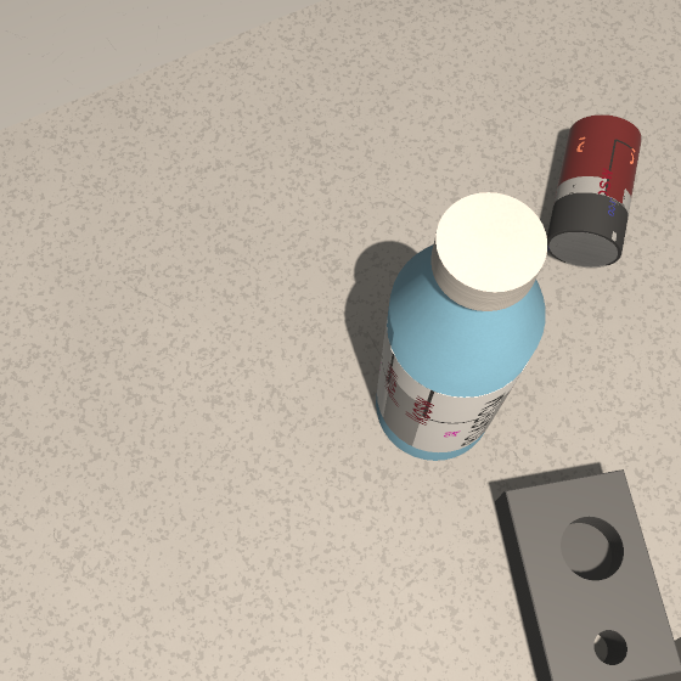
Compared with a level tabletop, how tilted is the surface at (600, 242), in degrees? 89
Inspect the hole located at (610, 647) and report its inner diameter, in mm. 12
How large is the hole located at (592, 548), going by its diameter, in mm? 24
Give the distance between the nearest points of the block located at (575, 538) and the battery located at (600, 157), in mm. 97
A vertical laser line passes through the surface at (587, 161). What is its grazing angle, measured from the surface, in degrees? 62
